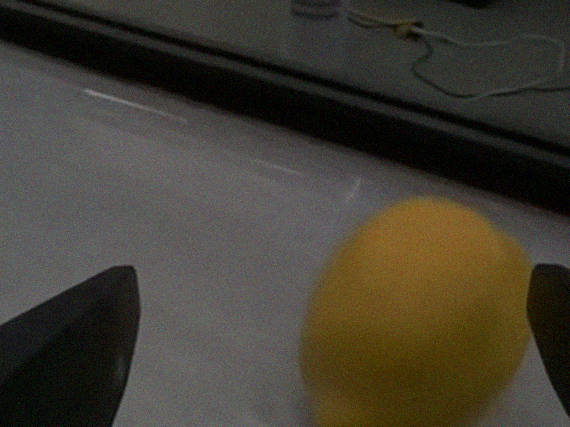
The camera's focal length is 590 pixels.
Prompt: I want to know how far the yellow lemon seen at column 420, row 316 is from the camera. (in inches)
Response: 5.0 inches

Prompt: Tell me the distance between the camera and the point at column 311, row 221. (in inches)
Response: 8.2 inches

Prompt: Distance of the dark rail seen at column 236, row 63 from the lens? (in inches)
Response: 9.9 inches

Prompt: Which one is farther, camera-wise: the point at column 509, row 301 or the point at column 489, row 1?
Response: the point at column 489, row 1

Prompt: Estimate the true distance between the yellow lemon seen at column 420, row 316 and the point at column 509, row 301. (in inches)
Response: 1.1 inches

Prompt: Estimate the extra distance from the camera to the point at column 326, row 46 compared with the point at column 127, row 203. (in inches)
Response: 50.6 inches

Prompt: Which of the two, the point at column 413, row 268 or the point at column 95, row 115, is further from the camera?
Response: the point at column 95, row 115

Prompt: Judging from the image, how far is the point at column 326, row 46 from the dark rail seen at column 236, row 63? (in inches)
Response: 51.3 inches

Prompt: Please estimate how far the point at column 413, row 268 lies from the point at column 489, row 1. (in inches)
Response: 100.7 inches

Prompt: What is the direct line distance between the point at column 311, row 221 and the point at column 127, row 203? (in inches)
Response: 2.6 inches

